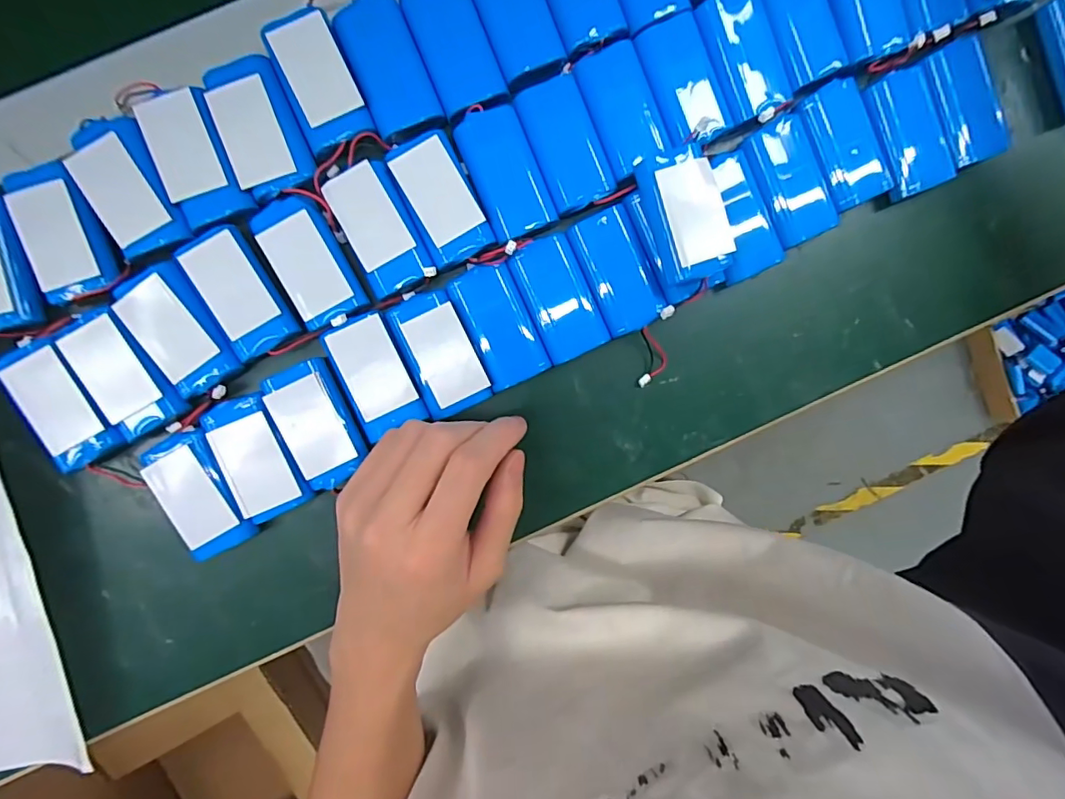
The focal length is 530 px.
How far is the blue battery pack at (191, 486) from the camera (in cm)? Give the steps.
Opposite edges: (162, 439), (227, 549)
Actual size ≈ 7.0 cm
Size in the image = √((227 − 162)² + (549 − 439)²) = 128 px
Distance = focal length × actual size ÷ size in the image = 530 × 7.0 ÷ 128 = 29.0 cm
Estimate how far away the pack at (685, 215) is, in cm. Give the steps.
Opposite edges: (667, 153), (706, 279)
Actual size ≈ 7.2 cm
Size in the image = √((706 − 667)² + (279 − 153)²) = 132 px
Distance = focal length × actual size ÷ size in the image = 530 × 7.2 ÷ 132 = 28.9 cm
